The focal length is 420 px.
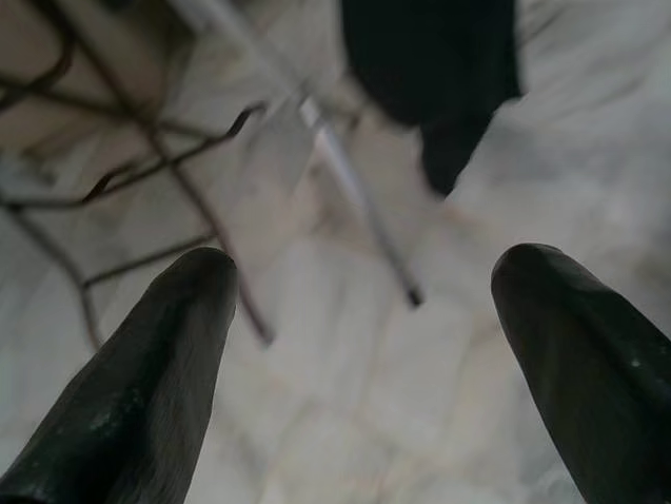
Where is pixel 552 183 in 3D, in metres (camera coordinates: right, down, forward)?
(0.408, -0.128, 0.787)

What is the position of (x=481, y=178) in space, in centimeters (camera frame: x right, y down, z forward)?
(28.6, -14.3, 82.3)

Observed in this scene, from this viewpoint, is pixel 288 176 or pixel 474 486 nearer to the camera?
pixel 474 486

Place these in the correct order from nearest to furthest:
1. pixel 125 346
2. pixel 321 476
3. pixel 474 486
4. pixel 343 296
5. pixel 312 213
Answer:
1. pixel 125 346
2. pixel 474 486
3. pixel 321 476
4. pixel 343 296
5. pixel 312 213

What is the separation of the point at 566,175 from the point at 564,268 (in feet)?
2.68

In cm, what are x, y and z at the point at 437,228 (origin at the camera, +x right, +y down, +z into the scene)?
(19.5, -4.5, 80.4)

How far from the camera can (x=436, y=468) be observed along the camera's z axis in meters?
0.65

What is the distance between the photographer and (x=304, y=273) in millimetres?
869

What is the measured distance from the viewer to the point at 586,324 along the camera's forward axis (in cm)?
6.8

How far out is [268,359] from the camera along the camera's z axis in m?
0.83

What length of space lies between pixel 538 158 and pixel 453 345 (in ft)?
1.32

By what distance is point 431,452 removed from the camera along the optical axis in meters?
0.66

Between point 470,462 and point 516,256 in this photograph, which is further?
point 470,462

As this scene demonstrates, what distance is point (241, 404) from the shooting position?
81.9 centimetres

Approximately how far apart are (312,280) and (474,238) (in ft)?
1.06

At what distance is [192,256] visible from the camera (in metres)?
0.10

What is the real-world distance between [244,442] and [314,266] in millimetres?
361

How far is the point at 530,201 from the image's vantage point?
78.4 cm

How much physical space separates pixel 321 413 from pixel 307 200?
446mm

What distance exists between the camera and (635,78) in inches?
31.42

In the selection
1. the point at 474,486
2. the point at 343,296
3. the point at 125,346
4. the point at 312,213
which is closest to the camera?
the point at 125,346

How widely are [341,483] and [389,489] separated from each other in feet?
0.27
